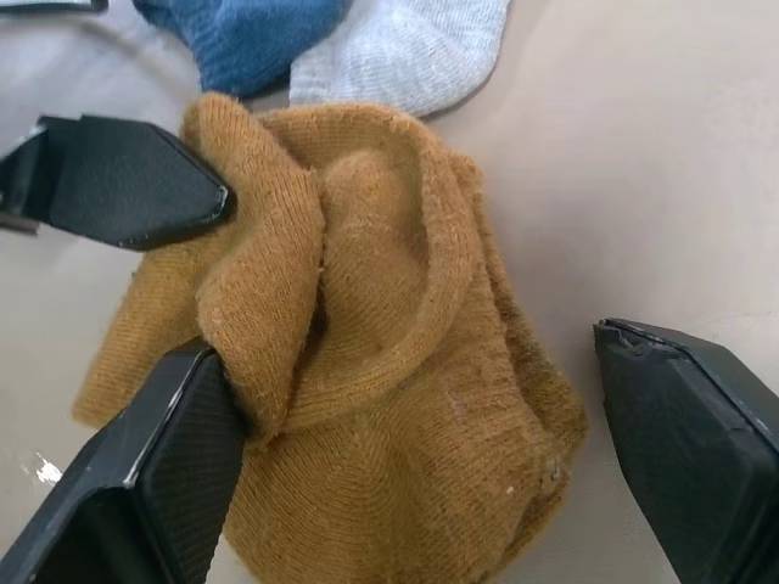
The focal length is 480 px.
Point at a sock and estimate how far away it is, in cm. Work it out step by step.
Position in the image: (409, 55)
Endpoints: (297, 57), (497, 57)
Span in pixels = 497 - 297 = 200 px
Physical span ≈ 5.7 cm
Distance = focal length × physical span / span in pixels = 480 × 5.7 / 200 = 13.7 cm
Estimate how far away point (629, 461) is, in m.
0.078
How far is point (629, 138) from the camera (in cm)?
11.3
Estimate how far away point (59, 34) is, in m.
0.195
